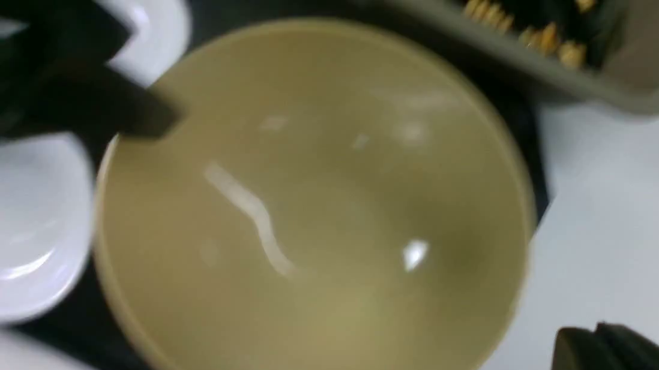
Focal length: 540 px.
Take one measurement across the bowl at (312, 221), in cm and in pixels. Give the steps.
Real span ≈ 22.6 cm
Edge pixels: (97, 215), (532, 236)
Span in pixels = √((532 − 97)² + (236 − 215)²) = 436 px
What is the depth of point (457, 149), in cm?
31.9
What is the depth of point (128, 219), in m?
0.293
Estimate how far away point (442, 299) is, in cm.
32.3
